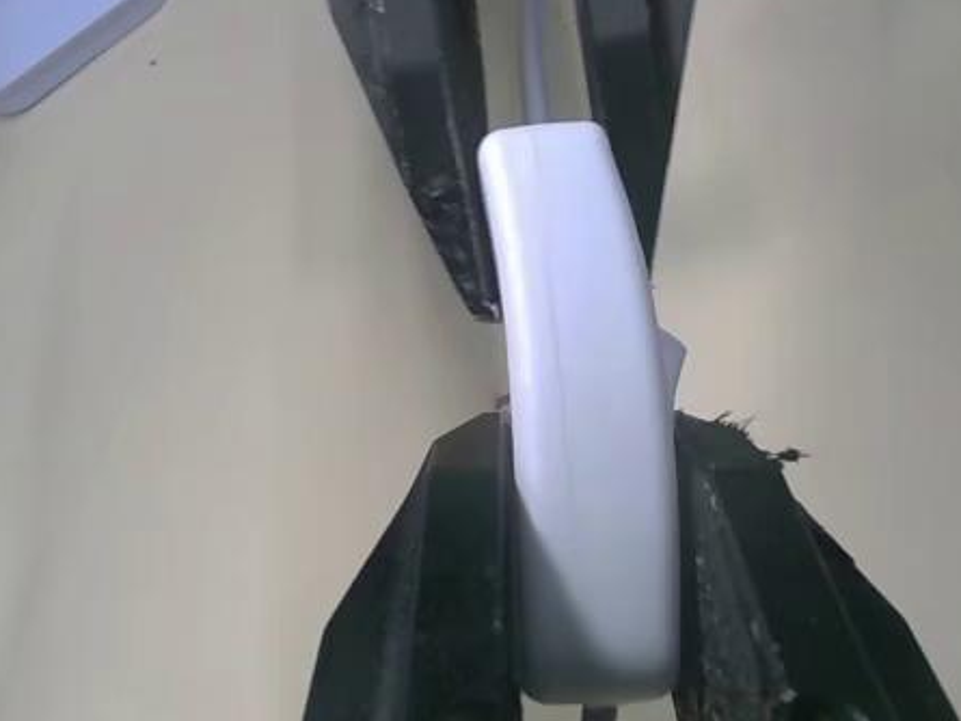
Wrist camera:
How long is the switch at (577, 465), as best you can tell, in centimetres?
About 5 cm.
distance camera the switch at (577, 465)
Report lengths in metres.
About 0.07 m.
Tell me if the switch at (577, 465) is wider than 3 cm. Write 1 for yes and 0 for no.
0
